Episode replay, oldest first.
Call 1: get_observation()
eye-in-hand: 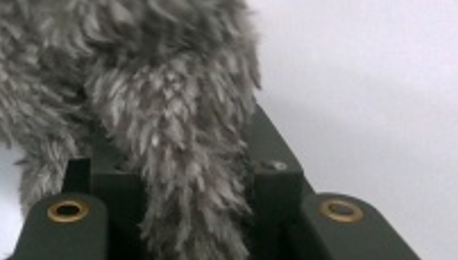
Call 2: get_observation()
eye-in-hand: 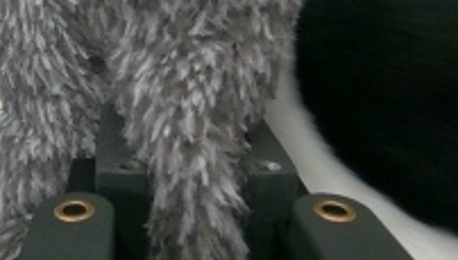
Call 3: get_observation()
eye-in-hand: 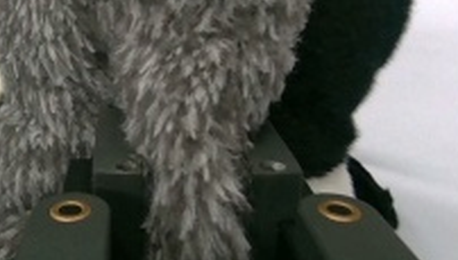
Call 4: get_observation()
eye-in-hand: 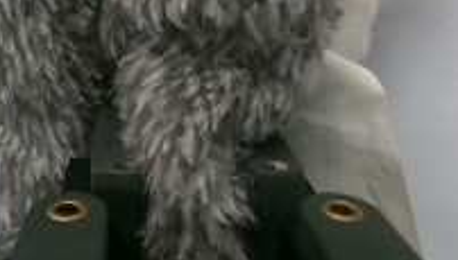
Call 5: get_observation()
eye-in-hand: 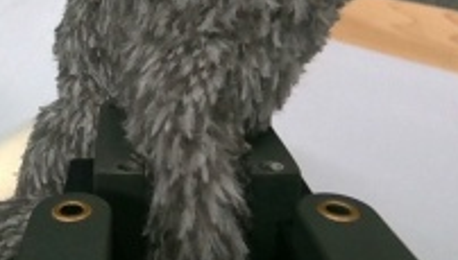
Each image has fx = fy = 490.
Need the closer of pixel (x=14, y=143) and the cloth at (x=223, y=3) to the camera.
That's the cloth at (x=223, y=3).

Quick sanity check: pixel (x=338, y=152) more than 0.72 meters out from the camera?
No

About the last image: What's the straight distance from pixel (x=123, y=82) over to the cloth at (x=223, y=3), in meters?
Roughly 0.023 meters in a straight line.

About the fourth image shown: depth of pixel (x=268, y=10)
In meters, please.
Looks like 0.080 meters.

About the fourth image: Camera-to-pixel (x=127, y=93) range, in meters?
It's roughly 0.085 meters from the lens.

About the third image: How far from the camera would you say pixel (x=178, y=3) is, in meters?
0.080 meters from the camera.

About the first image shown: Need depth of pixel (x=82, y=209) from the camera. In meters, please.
Around 0.071 meters.

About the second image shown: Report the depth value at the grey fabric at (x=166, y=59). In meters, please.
About 0.082 meters from the camera.

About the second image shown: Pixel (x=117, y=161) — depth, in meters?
Roughly 0.080 meters from the viewpoint.

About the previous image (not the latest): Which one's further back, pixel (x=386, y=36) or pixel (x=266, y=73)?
Pixel (x=386, y=36) lies farther out.

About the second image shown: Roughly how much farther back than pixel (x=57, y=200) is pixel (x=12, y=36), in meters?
Approximately 0.024 meters.

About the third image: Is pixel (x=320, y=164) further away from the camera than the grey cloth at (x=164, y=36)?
Yes

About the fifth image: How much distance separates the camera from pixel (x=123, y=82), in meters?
About 0.087 meters from the camera.

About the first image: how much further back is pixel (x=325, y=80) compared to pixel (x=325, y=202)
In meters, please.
I'd say 0.078 meters.

